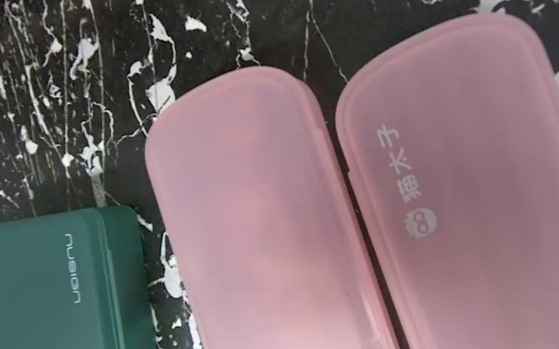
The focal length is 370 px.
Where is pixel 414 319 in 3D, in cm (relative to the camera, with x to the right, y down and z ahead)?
(5.3, 5.3, 14.0)

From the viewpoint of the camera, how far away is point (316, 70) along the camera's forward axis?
16.0 centimetres

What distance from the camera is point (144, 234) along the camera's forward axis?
0.663 feet

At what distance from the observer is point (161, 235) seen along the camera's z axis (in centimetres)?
19.8

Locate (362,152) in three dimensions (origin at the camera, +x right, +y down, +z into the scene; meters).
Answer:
(0.033, -0.008, 0.144)

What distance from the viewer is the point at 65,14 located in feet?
0.709

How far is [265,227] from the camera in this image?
0.543 ft

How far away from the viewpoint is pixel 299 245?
16.0 cm

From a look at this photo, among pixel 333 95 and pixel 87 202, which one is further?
pixel 87 202

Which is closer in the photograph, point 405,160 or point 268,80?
point 405,160

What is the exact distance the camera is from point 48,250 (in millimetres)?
193

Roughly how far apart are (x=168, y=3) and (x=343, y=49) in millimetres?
88

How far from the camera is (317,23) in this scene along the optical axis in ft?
0.520

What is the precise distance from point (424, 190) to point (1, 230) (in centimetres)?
19.2

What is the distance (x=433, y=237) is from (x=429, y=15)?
8.2 cm

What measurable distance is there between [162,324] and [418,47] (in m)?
0.170

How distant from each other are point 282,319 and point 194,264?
0.149ft

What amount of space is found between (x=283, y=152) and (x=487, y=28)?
0.092m

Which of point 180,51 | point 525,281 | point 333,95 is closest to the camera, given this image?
point 525,281

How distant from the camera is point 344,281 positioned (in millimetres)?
153

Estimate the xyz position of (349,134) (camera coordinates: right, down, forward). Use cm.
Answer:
(2.9, -1.5, 14.6)

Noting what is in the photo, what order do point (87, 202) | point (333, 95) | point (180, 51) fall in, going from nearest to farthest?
1. point (333, 95)
2. point (180, 51)
3. point (87, 202)

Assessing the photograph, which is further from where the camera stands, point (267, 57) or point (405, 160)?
point (267, 57)
